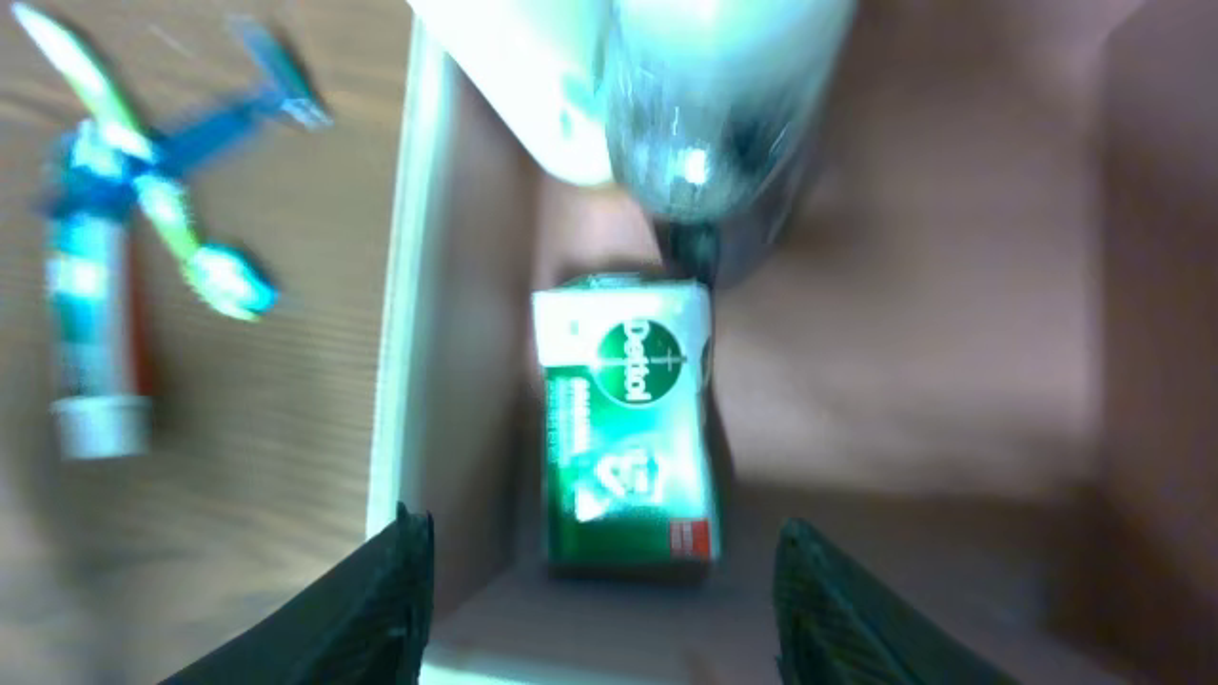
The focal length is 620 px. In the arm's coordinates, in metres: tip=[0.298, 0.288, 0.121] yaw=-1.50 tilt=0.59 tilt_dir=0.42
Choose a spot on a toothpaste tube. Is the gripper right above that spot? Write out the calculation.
Toothpaste tube: at (99, 410)
Spot straight below the gripper: (674, 494)
Gap right in the picture ~ -0.235 m
Gap up in the picture ~ 0.024 m
Picture right, in the arm's axes = (cos(yaw), sin(yaw)) = (cos(-1.50), sin(-1.50)) = (0.071, -0.997)
Picture up, in the arm's axes = (-sin(yaw), cos(yaw)) = (0.997, 0.071)
Move = gap right * picture right + gap up * picture up = -0.235 * (0.071, -0.997) + 0.024 * (0.997, 0.071) = (0.007, 0.236) m
New position = tip + move = (0.298, 0.288) + (0.007, 0.236) = (0.305, 0.524) m
Distance to move = sqrt(0.007**2 + 0.236**2) = 0.236 m
Lined up (within 0.02 m)? 0.236 >= 0.02, so no
